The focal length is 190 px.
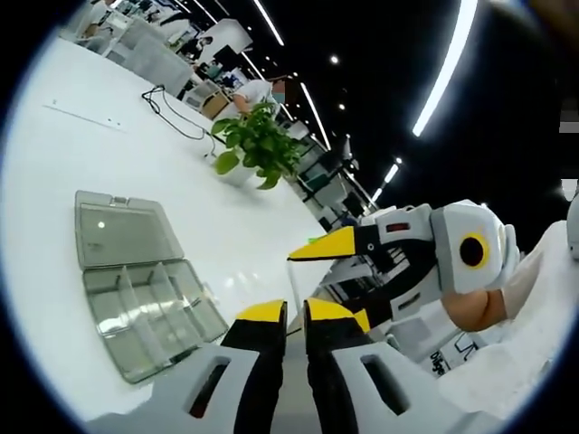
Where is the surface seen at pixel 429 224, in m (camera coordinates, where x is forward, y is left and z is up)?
(0.138, -0.120, -0.007)

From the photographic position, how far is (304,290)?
0.583 meters

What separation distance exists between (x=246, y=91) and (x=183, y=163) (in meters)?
1.089

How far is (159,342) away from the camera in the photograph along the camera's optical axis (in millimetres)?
147

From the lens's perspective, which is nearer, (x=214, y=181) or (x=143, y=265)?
(x=143, y=265)

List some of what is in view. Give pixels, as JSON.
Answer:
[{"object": "open clear plastic box", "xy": [146, 312]}]

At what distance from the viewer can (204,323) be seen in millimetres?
210

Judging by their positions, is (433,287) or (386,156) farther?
(386,156)

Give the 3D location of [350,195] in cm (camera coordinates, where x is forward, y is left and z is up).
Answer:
(522.1, -159.8, 58.5)

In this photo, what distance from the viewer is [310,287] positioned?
638 mm

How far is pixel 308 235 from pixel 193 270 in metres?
0.917

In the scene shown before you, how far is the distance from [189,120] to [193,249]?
734mm

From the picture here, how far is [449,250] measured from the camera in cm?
11.5

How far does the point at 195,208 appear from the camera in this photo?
405 mm

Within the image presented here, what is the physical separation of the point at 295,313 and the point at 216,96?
15.682 feet

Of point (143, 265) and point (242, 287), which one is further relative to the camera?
point (242, 287)

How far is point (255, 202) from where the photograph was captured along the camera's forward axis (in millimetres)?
764

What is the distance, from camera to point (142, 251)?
0.191 m
